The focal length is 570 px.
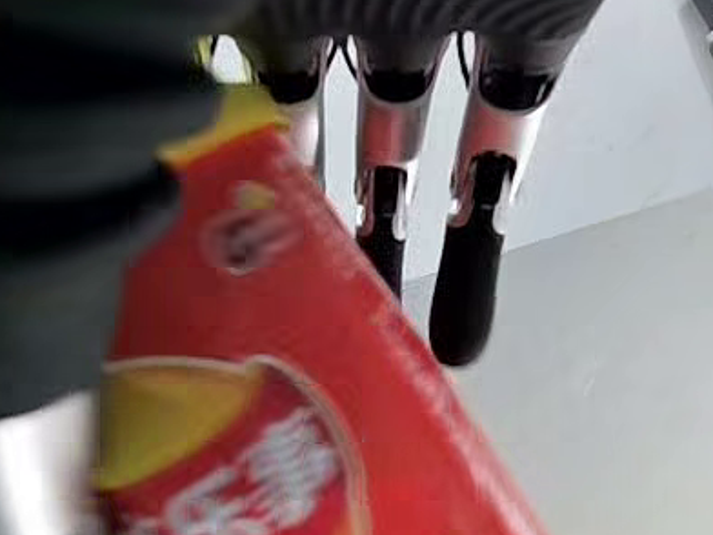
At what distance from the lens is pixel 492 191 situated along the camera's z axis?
0.14m

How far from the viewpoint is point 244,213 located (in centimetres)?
8.3

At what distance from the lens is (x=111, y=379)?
2.88 inches

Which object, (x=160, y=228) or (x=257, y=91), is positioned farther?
(x=257, y=91)

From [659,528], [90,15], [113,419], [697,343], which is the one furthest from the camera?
[697,343]

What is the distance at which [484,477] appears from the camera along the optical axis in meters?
0.08

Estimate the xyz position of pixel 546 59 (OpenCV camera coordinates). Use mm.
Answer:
(34, -37, 108)

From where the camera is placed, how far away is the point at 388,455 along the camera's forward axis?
0.08 metres

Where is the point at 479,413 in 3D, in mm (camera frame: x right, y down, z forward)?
(87, 104, 400)

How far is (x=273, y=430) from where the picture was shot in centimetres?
7.6

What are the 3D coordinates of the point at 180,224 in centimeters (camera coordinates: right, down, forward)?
(-2.5, -0.6, 8.0)

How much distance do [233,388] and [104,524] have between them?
0.02 meters

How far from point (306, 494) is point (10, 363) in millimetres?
40

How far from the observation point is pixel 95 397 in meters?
0.07

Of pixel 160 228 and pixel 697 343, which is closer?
pixel 160 228

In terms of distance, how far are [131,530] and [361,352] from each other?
3.8cm

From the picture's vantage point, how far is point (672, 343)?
0.35 m

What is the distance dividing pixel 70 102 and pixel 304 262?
0.134 feet

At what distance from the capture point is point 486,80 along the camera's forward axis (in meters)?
0.12

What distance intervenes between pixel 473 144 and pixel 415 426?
0.08 metres

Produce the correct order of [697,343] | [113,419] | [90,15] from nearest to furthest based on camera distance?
[90,15] → [113,419] → [697,343]

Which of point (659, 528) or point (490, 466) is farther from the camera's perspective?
point (659, 528)

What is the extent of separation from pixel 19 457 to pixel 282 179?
0.05 metres
